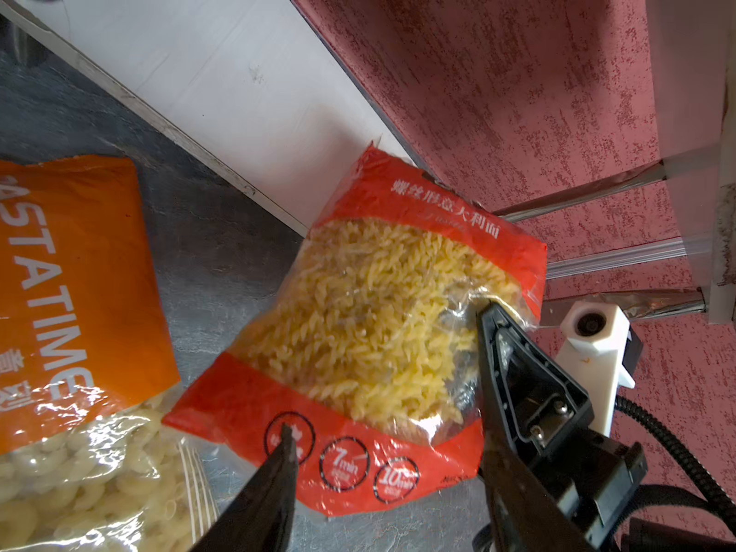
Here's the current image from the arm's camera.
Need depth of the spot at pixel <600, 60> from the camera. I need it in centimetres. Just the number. 41.2
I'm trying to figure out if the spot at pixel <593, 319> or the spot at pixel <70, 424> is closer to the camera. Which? spot at pixel <70, 424>
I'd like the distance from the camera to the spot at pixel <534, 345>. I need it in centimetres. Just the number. 17.2
